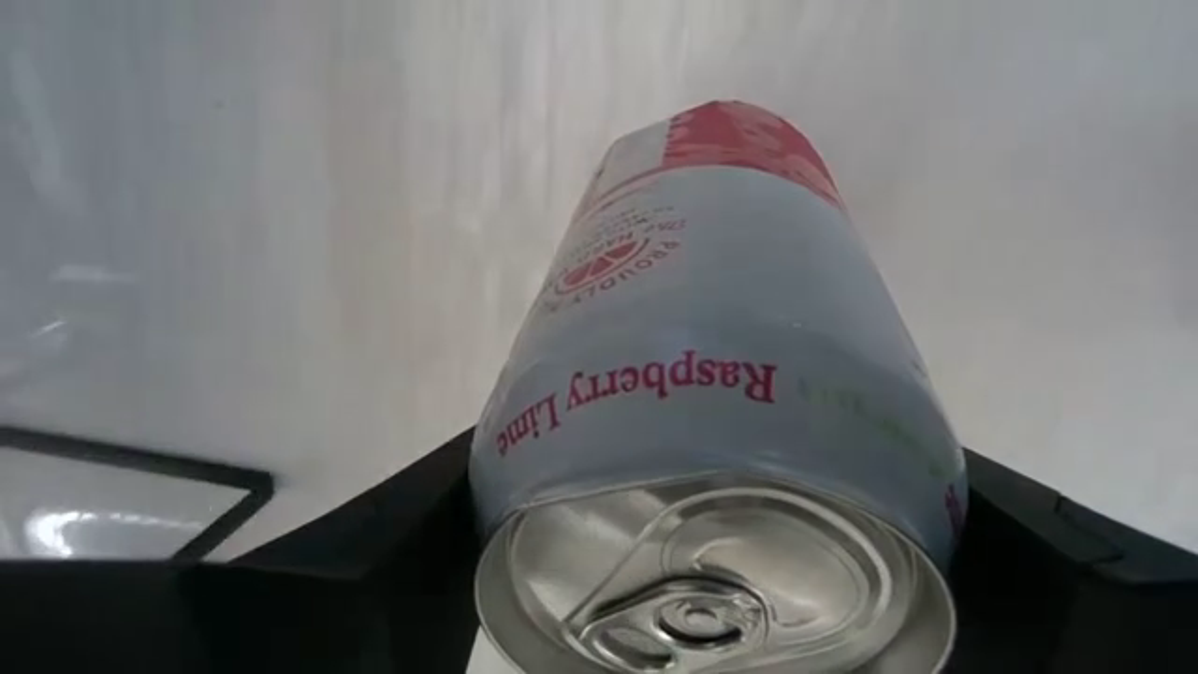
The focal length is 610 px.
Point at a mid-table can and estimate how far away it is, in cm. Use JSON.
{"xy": [717, 467], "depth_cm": 6.2}
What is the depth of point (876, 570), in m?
0.07
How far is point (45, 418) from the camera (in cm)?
28.5
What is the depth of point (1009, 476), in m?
0.08
